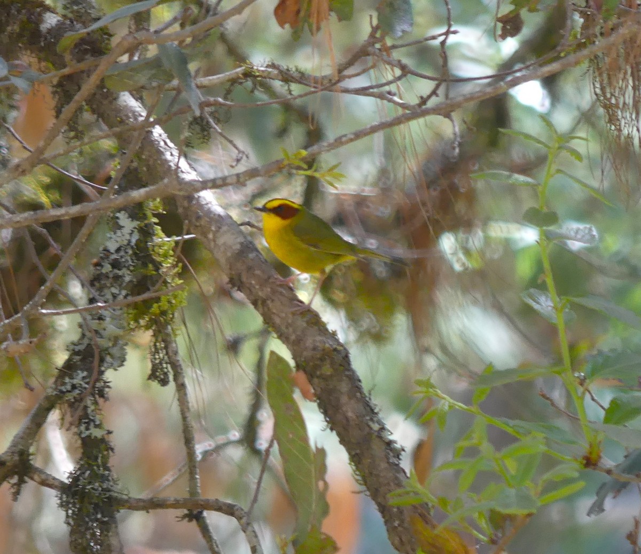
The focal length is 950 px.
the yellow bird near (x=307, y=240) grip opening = 5 centimetres
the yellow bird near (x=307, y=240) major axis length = 13 centimetres
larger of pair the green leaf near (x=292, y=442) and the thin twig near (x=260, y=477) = the green leaf
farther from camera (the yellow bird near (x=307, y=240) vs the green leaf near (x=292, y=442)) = the yellow bird
